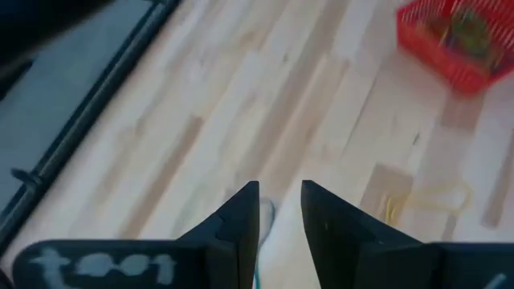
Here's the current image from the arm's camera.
Operator: Q: in the gripper's own frame, how should the end effector translate to align with the red bin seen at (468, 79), in millimetres?
Robot: The horizontal and vertical correction to target the red bin is 243 millimetres right and 27 millimetres up.
Operator: Moving forward 300 millimetres along where it's aimed, does the hand stay short of the red bin?
Robot: no
